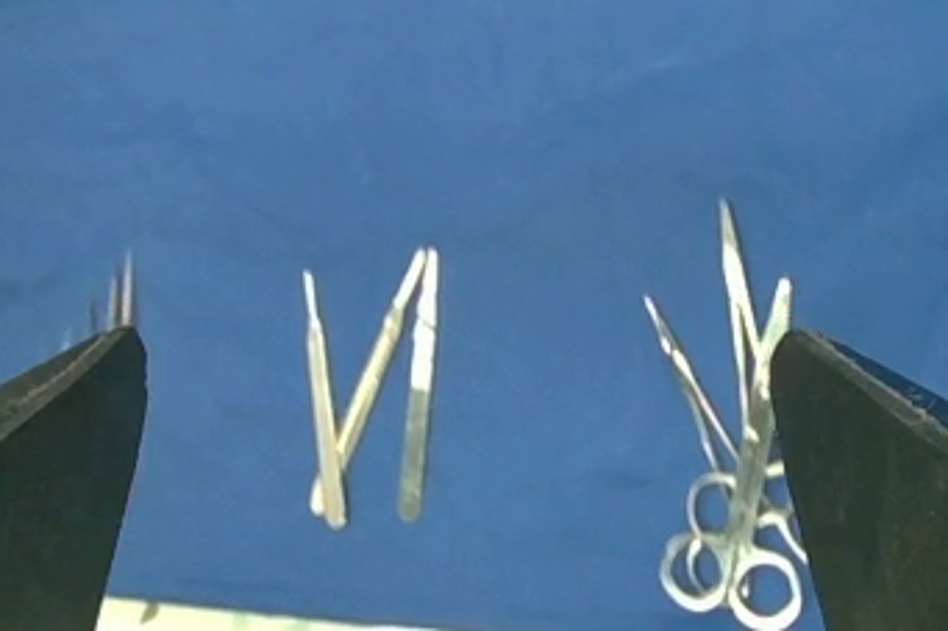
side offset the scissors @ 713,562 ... right 4.0 inches
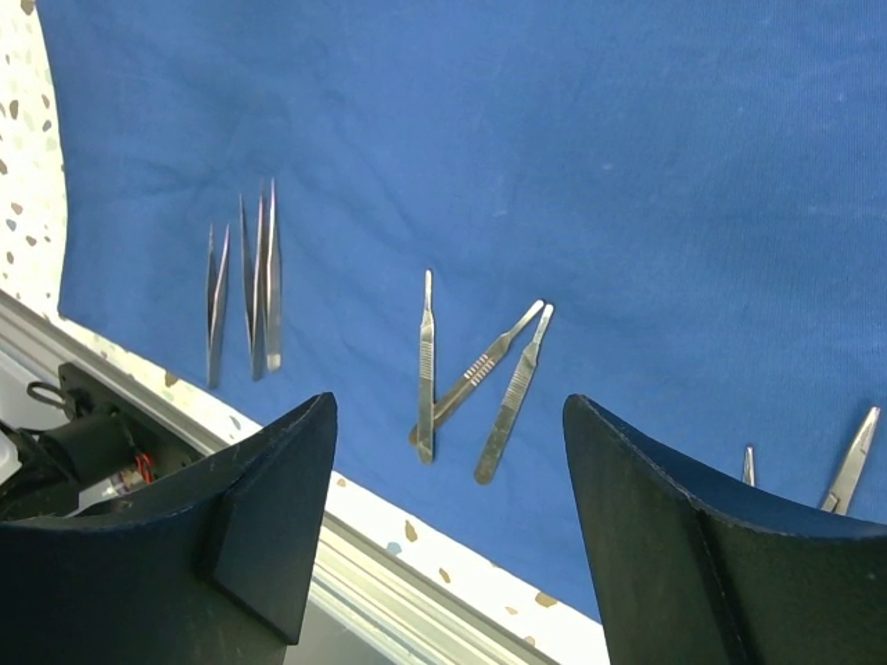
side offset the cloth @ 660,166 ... right 3.4 inches
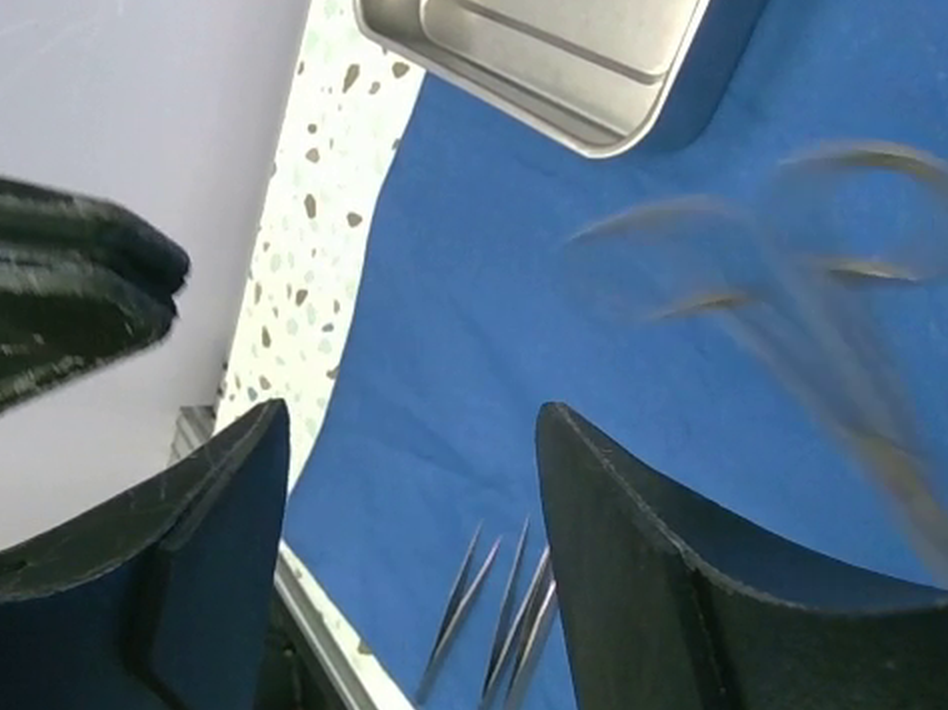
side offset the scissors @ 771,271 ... right 5.5 inches
